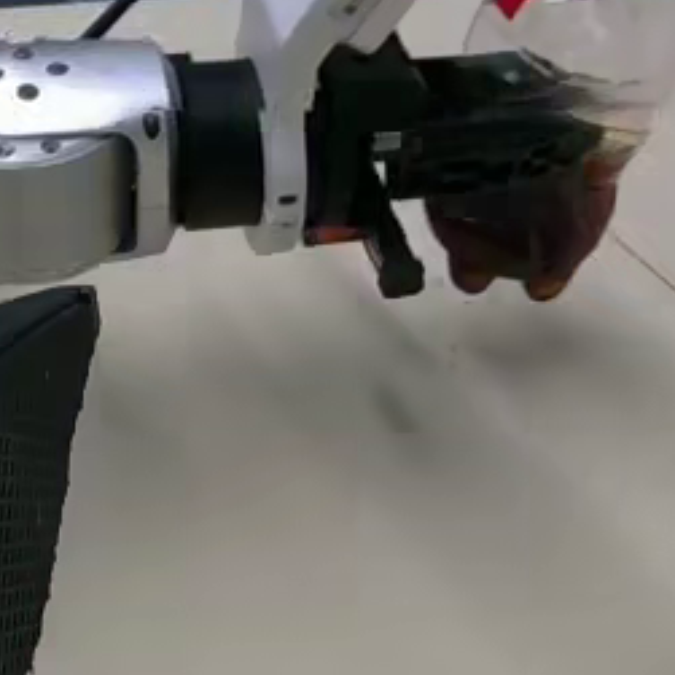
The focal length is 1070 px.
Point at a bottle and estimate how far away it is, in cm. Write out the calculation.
Location: (592, 17)
Endpoints: (471, 25), (655, 115)
Span in the image = √((655 − 471)² + (115 − 25)²) = 205 px
Actual span ≈ 6.3 cm
Distance = focal length × actual span ÷ span in the image = 1070 × 6.3 ÷ 205 = 32.9 cm
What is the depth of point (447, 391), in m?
0.379
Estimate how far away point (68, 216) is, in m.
0.274
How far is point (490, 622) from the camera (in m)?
0.299
